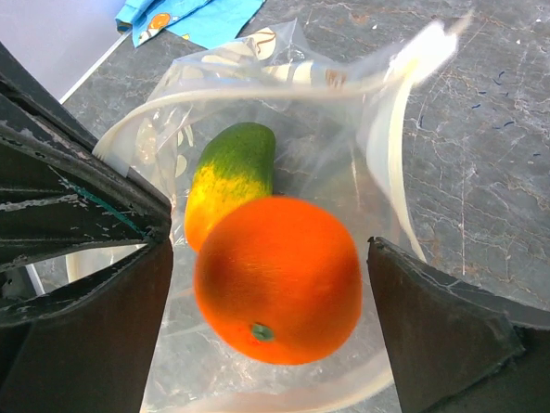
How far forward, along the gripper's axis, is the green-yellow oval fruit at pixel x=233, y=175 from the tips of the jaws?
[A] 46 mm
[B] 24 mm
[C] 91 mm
C
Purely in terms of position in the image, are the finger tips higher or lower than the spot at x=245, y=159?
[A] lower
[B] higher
A
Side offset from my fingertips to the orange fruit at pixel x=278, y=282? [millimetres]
4 mm to the right.
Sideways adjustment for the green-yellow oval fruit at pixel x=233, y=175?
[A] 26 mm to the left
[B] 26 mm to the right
A
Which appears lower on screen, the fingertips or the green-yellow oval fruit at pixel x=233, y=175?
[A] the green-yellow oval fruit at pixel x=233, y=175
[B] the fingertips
B
